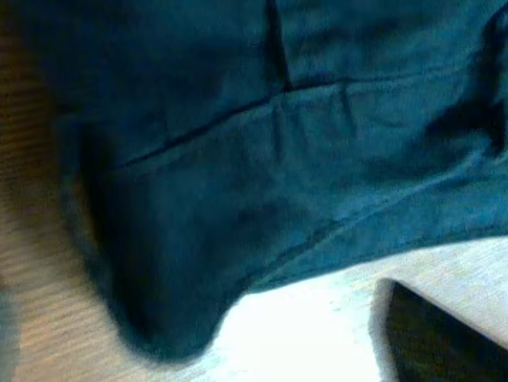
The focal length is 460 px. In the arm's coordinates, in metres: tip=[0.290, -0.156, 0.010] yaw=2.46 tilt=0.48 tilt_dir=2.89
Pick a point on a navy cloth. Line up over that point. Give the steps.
Navy cloth: at (329, 54)
Going straight down, the gripper lands at: (160, 268)
Gap right in the picture ≈ 0.049 m
Gap up in the picture ≈ 0.050 m
Picture right, in the arm's axes = (cos(yaw), sin(yaw)) = (cos(2.46), sin(2.46)) = (-0.777, 0.630)
Picture up, in the arm's axes = (-sin(yaw), cos(yaw)) = (-0.630, -0.777)
Move = gap right × picture right + gap up × picture up = 0.049 × (-0.777, 0.630) + 0.050 × (-0.630, -0.777) = (-0.070, -0.008) m
Goal = tip + move = (0.290, -0.156) + (-0.070, -0.008) = (0.220, -0.164) m
Distance to move = √((-0.070)² + (-0.008)²) = 0.070 m
Lined up before moving (within 0.02 m)? 0.070 ≥ 0.02, so no
